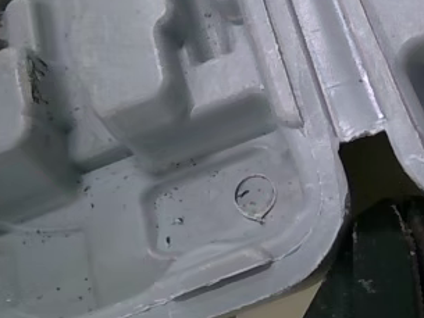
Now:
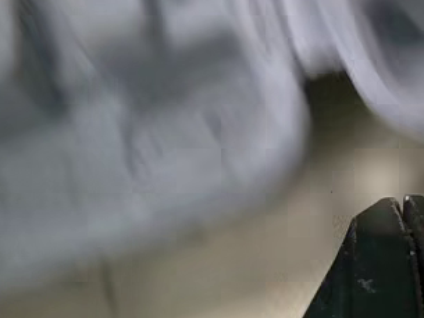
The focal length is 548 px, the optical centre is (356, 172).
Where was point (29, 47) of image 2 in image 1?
[42, 114]
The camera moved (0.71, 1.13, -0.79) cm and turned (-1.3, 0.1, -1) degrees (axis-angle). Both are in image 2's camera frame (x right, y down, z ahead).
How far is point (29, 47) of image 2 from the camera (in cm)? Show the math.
In image 1: (42, 114)
Lens distortion: small
With the camera's turn undone = (42, 114) rotated by (1.3, -0.1, 1) degrees = (41, 96)
Parallax in y = 96 - 47 = 49 px
Pixels from centre = 96 - 172 = -76 px
Depth = (focal length · move down - pixels from centre · move ahead) / parallax = (548 · 1.13 - (-76) · (-0.79)) / 49 = (619.24 - 60.04) / 49 = 559.2 / 49 = 11.4 cm
